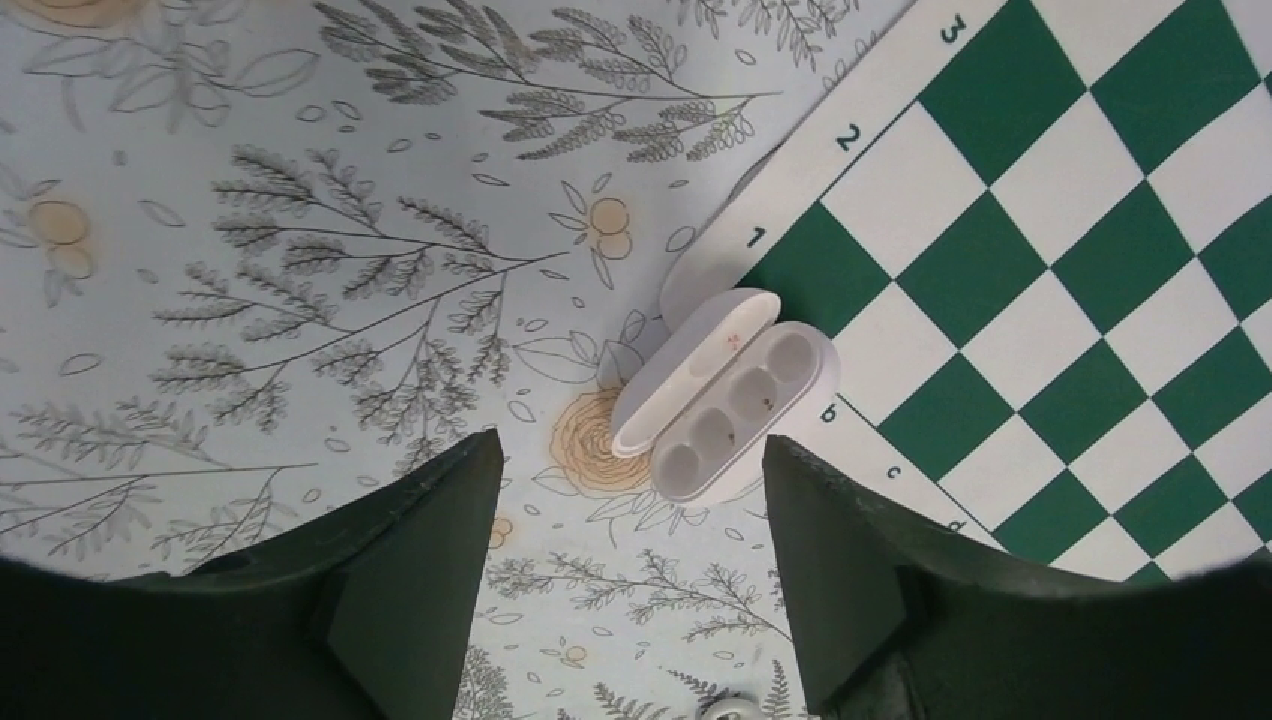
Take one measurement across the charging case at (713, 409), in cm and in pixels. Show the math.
Actual size ≈ 6.2 cm
Edges: (653, 478), (792, 321)
Size in the image = √((792 − 653)² + (478 − 321)²) = 210 px
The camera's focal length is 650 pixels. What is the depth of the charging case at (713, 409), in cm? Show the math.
Distance from the camera = focal length × actual size ÷ size in the image = 650 × 6.2 ÷ 210 = 19.2 cm
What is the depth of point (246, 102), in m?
0.156
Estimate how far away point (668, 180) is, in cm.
17.7
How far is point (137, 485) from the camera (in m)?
0.191
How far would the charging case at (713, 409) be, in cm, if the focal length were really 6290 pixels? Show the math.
Distance from the camera = focal length × actual size ÷ size in the image = 6290 × 6.2 ÷ 210 = 185.7 cm
